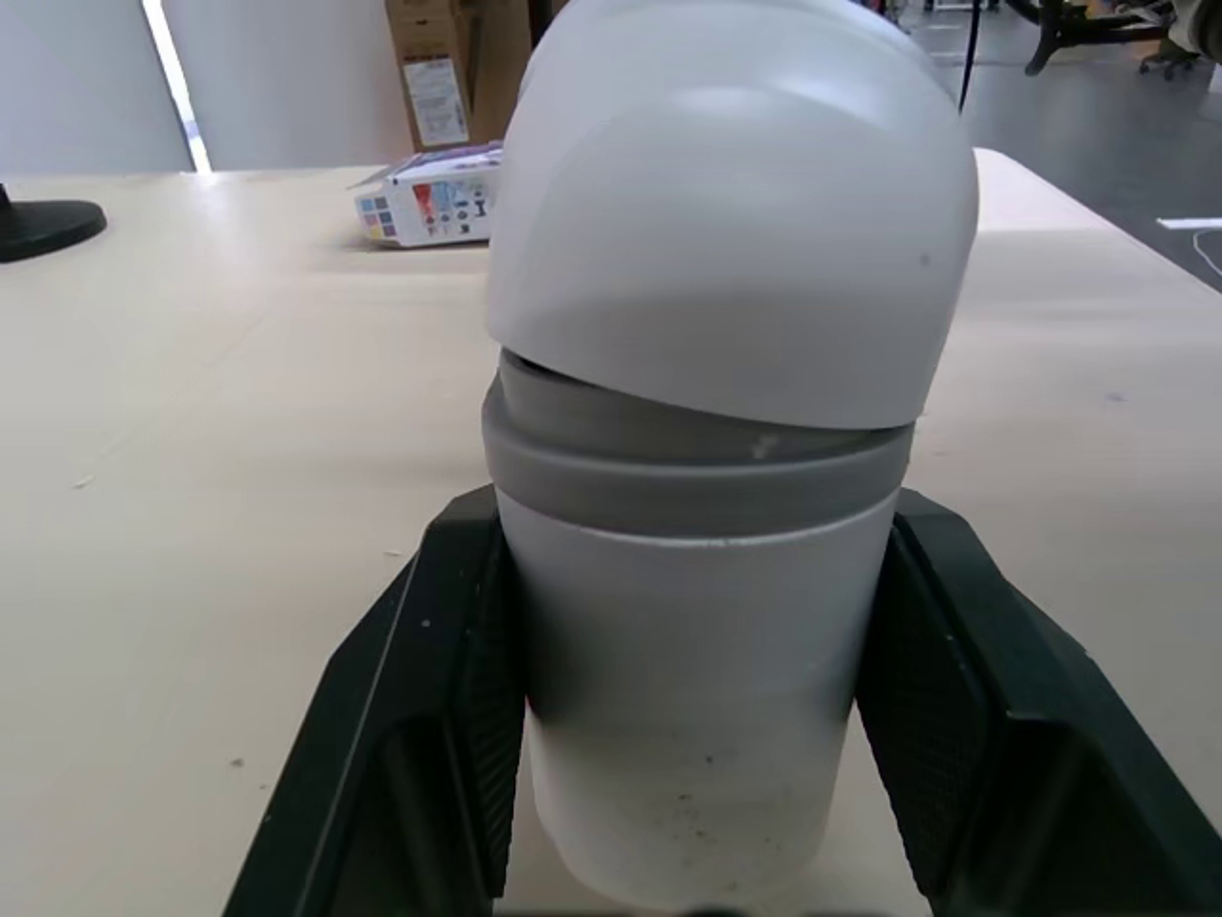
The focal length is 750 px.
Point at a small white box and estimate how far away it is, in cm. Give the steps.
Position in the image: (434, 199)
Opposite edges: (425, 153), (439, 243)
Size in pixels = √((439 − 425)² + (243 − 153)²) = 91 px
Actual size ≈ 4.6 cm
Depth = focal length × actual size ÷ size in pixels = 750 × 4.6 ÷ 91 = 37.9 cm
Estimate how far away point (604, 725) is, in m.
0.076
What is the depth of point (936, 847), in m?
0.066
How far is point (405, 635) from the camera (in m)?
0.065
